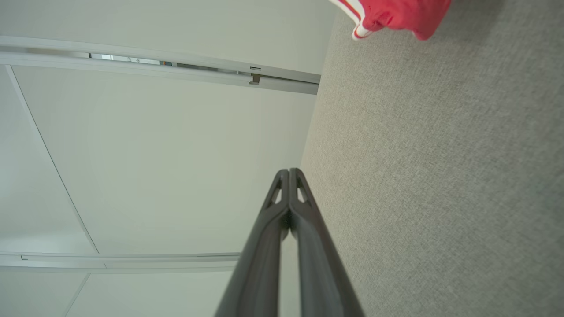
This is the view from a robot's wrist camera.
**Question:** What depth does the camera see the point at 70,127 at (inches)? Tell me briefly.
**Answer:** Approximately 29.3 in.

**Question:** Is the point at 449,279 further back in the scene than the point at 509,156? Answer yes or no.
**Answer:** Yes.

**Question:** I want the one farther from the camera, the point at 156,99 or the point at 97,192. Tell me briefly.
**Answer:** The farther one is the point at 97,192.

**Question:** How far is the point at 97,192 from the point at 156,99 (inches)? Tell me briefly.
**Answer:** Approximately 20.8 in.

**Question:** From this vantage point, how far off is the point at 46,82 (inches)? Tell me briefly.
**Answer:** 25.8 in.

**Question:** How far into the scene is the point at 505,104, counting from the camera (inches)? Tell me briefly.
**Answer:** 4.6 in from the camera.

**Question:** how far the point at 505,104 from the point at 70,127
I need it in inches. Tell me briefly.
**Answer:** My estimate is 42.5 in.

